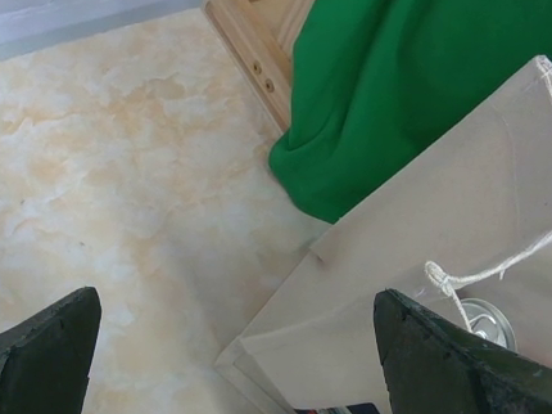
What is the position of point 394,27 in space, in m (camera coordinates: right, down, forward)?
(0.083, -0.126, 0.370)

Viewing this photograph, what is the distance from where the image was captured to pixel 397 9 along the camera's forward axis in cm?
36.1

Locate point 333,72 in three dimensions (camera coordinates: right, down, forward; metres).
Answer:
(0.042, -0.101, 0.392)

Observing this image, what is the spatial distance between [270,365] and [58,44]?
34.8 centimetres

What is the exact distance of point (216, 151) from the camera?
45.7 cm

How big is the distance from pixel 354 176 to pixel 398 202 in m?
0.117

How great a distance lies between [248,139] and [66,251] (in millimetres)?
193

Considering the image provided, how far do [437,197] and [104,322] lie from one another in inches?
9.84

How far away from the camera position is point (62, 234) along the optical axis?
0.383 metres

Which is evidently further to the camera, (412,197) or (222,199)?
(222,199)

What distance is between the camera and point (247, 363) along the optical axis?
1.246 ft

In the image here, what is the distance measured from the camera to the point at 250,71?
0.489m

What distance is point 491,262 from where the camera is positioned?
18.2cm

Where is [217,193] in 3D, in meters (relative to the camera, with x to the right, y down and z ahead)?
(-0.052, -0.011, 0.440)

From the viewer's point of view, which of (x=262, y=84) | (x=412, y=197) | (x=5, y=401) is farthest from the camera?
(x=262, y=84)

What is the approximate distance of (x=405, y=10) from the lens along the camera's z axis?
0.361 meters

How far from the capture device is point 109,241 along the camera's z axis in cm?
39.3

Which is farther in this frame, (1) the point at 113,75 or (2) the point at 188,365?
(1) the point at 113,75

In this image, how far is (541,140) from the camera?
216mm

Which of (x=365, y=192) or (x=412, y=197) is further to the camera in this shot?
(x=365, y=192)

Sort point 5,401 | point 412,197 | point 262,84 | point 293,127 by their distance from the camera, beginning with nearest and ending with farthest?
point 5,401 < point 412,197 < point 293,127 < point 262,84

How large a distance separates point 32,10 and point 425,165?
384 mm

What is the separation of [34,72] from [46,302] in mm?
210
